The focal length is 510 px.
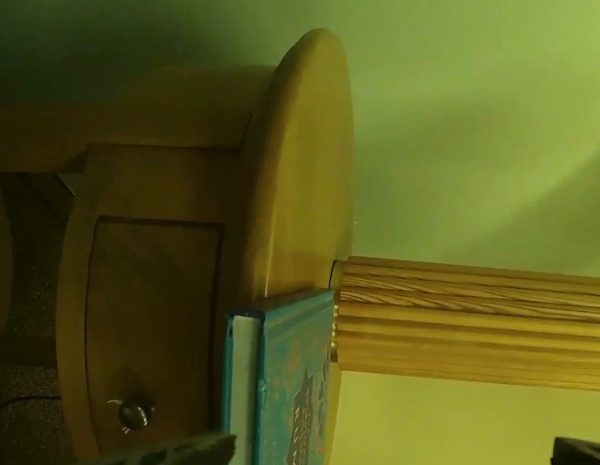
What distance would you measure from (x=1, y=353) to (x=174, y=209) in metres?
0.605

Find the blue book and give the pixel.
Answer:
(280, 443)

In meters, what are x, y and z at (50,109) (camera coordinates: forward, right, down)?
(0.353, -0.166, -0.083)

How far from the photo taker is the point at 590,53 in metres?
0.587

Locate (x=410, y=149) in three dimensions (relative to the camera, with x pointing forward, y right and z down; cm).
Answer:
(81.6, 17.3, -13.7)

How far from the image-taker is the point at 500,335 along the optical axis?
1.451 feet

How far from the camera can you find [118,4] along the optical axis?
68.1 centimetres

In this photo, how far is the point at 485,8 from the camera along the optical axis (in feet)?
1.895

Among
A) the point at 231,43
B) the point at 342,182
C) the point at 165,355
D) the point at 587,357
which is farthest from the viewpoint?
the point at 231,43

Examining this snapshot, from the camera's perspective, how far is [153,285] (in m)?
0.294

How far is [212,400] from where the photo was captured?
28.1 cm

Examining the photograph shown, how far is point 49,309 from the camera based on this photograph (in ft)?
2.840

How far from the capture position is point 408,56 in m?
0.661

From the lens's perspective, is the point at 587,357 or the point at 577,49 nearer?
the point at 587,357

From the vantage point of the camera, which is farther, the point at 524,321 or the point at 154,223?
the point at 524,321

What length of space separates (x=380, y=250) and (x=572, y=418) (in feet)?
2.204

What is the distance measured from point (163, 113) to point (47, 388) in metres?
0.683

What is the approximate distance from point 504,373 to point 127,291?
346 mm
